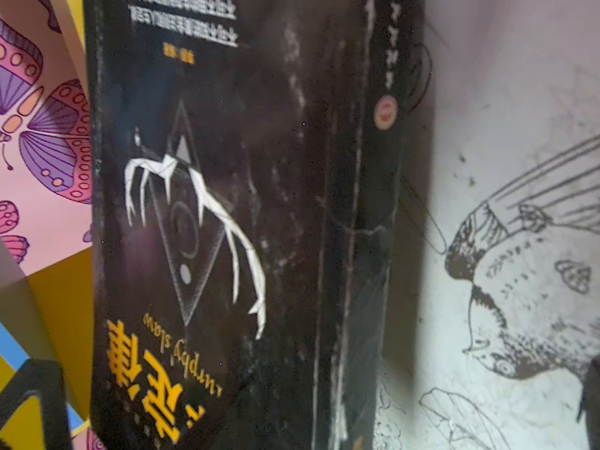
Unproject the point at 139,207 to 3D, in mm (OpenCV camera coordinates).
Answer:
(-51, -7, 173)

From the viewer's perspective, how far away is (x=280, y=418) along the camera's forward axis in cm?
12.7

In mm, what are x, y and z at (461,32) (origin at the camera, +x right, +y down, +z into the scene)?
(30, -34, 78)

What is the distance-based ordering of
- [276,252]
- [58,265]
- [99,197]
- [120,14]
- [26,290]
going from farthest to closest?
[58,265], [26,290], [99,197], [120,14], [276,252]

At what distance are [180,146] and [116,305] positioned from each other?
9.3 cm

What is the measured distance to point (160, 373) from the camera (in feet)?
0.612

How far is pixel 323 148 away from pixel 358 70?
0.018 meters

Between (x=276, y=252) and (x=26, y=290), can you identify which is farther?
(x=26, y=290)

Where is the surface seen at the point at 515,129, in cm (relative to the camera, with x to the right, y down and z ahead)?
(4.0, -1.7, 7.7)

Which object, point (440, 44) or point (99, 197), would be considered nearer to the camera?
point (440, 44)

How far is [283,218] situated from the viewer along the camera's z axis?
107mm

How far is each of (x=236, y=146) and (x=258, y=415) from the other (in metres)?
0.068

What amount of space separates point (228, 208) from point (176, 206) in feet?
0.099

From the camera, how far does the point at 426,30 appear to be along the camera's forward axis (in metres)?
0.086

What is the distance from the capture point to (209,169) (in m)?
0.128

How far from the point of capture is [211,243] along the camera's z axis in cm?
13.6

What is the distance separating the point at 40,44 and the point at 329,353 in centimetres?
62.1

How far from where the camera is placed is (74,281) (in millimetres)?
653

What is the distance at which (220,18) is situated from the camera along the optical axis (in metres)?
0.107

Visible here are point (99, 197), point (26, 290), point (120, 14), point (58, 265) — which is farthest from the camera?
point (58, 265)

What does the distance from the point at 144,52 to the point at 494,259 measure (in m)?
0.115

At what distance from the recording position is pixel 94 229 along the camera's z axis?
0.693ft

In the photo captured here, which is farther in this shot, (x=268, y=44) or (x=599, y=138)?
(x=268, y=44)
